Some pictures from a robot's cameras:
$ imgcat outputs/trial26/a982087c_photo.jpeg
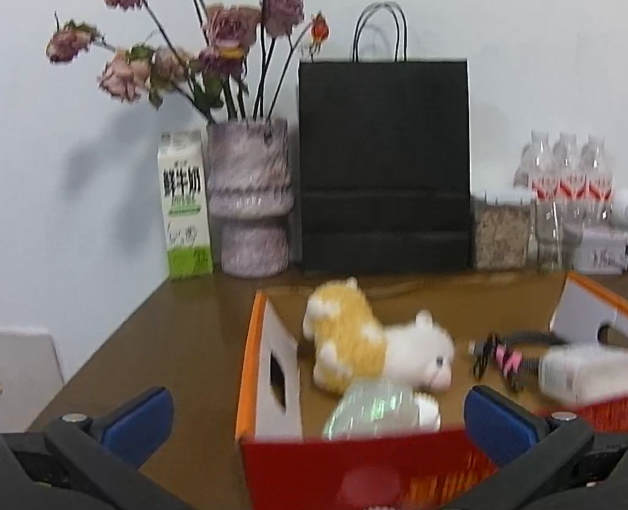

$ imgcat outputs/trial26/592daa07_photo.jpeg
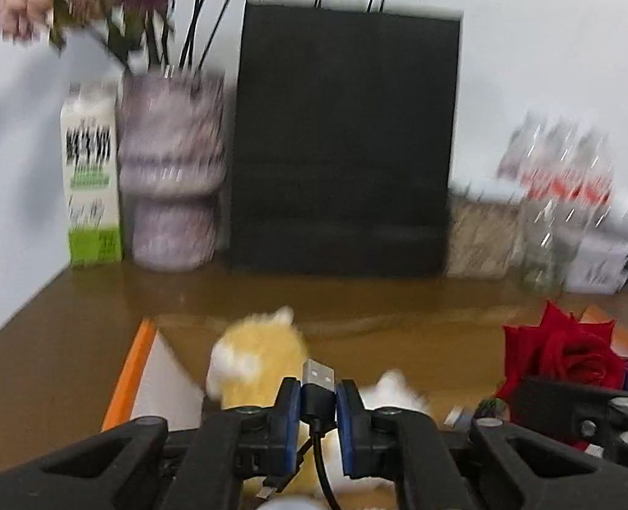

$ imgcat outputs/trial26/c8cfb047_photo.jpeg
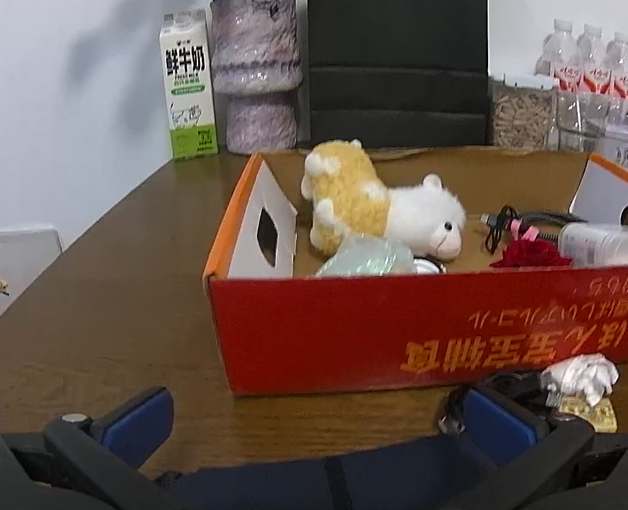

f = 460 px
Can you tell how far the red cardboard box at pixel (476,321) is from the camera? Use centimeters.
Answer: around 20.5 cm
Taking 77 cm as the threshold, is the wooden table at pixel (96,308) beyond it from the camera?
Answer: no
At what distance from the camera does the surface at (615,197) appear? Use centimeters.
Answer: around 35.2 cm
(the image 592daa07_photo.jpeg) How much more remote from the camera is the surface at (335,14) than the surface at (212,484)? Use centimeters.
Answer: around 40.5 cm
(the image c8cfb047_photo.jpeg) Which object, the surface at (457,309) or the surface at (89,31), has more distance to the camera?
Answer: the surface at (89,31)
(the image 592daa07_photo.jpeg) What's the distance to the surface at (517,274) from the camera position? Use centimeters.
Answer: around 58.0 cm
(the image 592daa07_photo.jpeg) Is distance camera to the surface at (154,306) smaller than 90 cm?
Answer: yes
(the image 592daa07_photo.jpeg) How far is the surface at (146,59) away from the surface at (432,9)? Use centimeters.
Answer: around 38.9 cm
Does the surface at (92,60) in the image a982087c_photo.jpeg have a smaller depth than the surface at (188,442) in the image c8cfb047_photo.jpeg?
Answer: no
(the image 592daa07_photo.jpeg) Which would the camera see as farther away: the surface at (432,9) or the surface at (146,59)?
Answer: the surface at (432,9)
